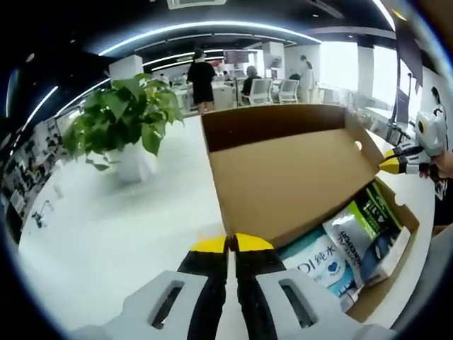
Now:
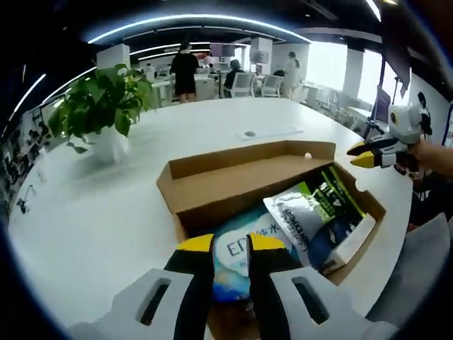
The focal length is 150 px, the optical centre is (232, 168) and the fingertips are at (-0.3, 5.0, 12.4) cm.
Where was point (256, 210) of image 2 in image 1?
[313, 233]
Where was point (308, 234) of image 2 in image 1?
[360, 252]
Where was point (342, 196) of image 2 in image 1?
[384, 212]
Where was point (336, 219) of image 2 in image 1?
[380, 235]
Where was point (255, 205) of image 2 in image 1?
[312, 229]
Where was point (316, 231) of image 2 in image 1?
[366, 249]
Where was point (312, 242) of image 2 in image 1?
[363, 260]
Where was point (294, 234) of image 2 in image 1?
[349, 254]
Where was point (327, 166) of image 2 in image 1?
[370, 182]
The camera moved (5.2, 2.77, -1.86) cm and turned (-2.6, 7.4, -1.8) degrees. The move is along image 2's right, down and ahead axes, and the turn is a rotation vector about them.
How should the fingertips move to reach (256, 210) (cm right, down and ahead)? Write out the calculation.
Same point in image 1: (313, 233)
Lens distortion: too large to triangulate
Depth by eye: about 20.6 cm
Right of the camera: about 3.5 cm
Down from the camera: about 6.0 cm
From the fingertips = (right, down, depth) - fingertips = (3.5, 6.0, 20.6) - (-0.3, 5.0, 12.4) = (3.8, 1.0, 8.2) cm
Is that point where the fingertips would close? no
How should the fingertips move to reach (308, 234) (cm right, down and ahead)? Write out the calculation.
Same point in image 1: (360, 252)
Lens distortion: too large to triangulate
Depth by eye: about 16.4 cm
Right of the camera: about 10.1 cm
Down from the camera: about 8.5 cm
From the fingertips = (right, down, depth) - fingertips = (10.1, 8.5, 16.4) - (-0.3, 5.0, 12.4) = (10.4, 3.5, 4.0) cm
Is that point where the fingertips would close? no
